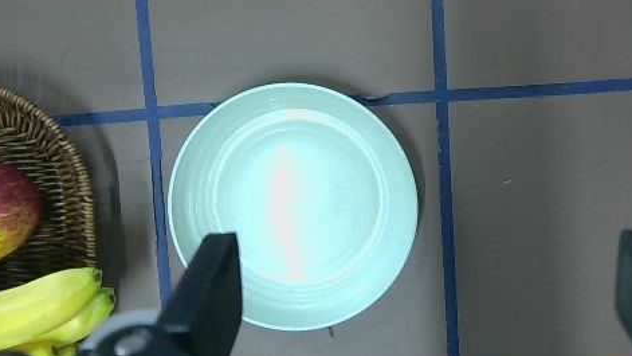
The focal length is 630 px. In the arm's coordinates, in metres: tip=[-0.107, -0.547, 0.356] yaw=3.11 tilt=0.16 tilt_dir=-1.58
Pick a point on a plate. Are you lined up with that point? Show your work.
Plate: pixel (293, 168)
Where the gripper would land: (408, 120)
Gap right in the image ≈ -0.095 m
Gap up in the image ≈ -0.038 m
Image right, in the arm's axes = (cos(yaw), sin(yaw)) = (cos(3.11), sin(3.11)) = (-1.000, 0.032)
Image up, in the arm's axes = (-sin(yaw), cos(yaw)) = (-0.032, -1.000)
Move = gap right · image right + gap up · image up = -0.095 · (-1.000, 0.032) + (-0.038) · (-0.032, -1.000) = (0.096, 0.035) m
New position = tip + move = (-0.107, -0.547) + (0.096, 0.035) = (-0.011, -0.512) m
Length of the move = √(0.096² + 0.035²) = 0.102 m
Lined up (within 0.02 m)? 0.102 ≥ 0.02, so no
